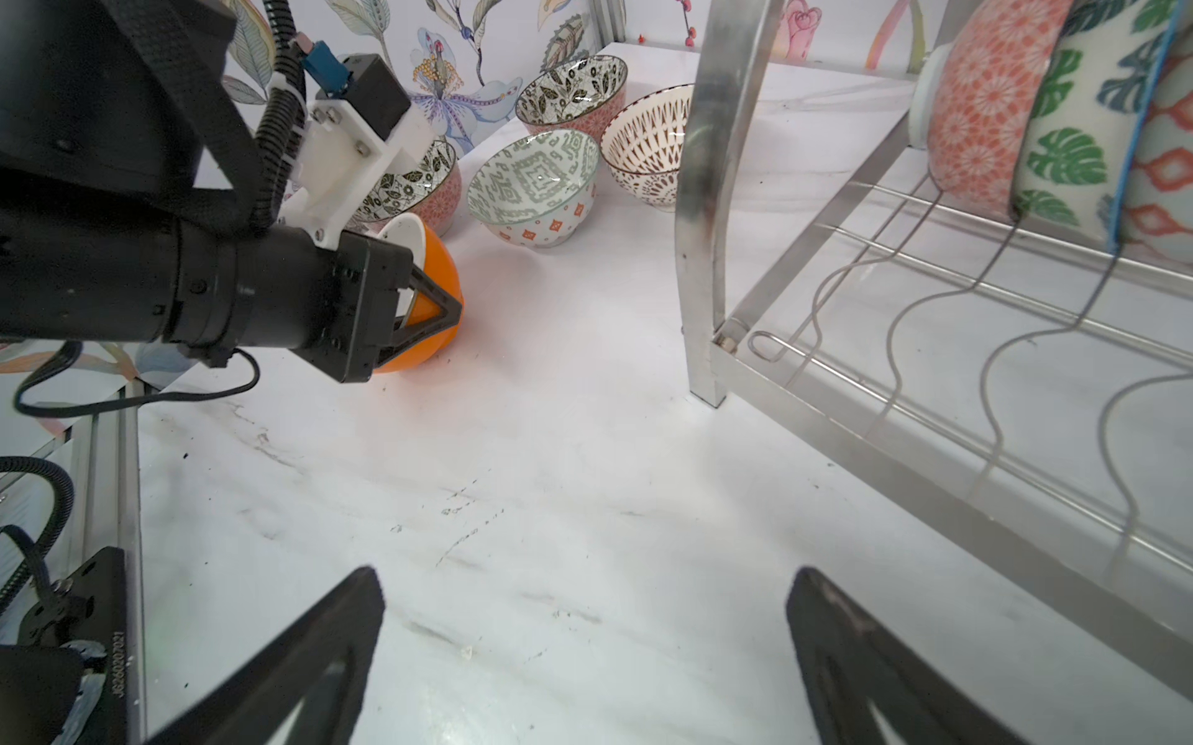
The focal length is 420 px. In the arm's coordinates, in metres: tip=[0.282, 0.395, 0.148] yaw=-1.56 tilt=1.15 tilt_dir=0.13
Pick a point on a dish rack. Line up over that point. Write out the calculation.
Dish rack: at (967, 352)
Going straight down, the gripper lands at: (655, 646)
Error right in the picture ≈ 0.187 m
Error up in the picture ≈ 0.119 m
Picture right, in the arm's axes = (cos(yaw), sin(yaw)) = (cos(-1.56), sin(-1.56)) = (0.011, -1.000)
Picture up, in the arm's axes = (-sin(yaw), cos(yaw)) = (1.000, 0.011)
Move = error right × picture right + error up × picture up = 0.187 × (0.011, -1.000) + 0.119 × (1.000, 0.011) = (0.121, -0.186) m
New position = tip + move = (0.282, 0.395) + (0.121, -0.186) = (0.403, 0.209) m
Distance to move = √(0.121² + (-0.186)²) = 0.222 m
Lined up to begin with (within 0.02 m)? 0.222 ≥ 0.02, so no
